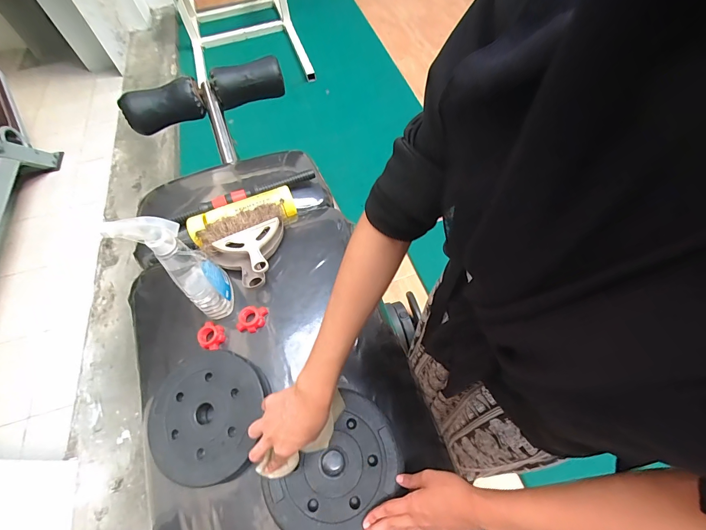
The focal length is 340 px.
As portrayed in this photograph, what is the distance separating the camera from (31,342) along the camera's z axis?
158.1 cm

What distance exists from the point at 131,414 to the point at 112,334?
32.4cm

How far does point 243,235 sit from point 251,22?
93.04 inches

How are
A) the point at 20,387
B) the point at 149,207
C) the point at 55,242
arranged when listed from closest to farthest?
the point at 149,207
the point at 20,387
the point at 55,242

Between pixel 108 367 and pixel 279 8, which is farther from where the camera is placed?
pixel 279 8

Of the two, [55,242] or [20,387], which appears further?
[55,242]

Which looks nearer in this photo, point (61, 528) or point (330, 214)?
point (330, 214)

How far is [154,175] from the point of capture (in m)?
1.66

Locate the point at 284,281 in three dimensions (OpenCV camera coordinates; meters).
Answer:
(-0.126, 0.030, 0.629)

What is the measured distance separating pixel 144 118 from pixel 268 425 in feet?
3.52

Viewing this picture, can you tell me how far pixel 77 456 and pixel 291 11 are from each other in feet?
8.56

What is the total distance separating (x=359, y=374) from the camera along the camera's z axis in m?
0.56

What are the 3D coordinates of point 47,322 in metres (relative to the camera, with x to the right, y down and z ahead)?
(-1.444, 0.270, 1.626)

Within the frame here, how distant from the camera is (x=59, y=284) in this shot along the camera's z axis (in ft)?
5.71

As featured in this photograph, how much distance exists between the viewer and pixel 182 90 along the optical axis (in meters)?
1.06

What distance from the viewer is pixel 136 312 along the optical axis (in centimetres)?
65.2

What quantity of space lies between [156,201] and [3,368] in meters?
1.32

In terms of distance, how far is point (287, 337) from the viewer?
22.66 inches

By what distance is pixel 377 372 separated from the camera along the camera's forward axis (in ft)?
2.15

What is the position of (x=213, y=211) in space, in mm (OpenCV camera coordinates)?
(-289, -111, 714)

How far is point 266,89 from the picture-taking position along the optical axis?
115.2 centimetres

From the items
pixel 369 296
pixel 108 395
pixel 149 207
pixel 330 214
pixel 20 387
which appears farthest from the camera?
pixel 20 387

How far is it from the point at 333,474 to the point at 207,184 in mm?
740
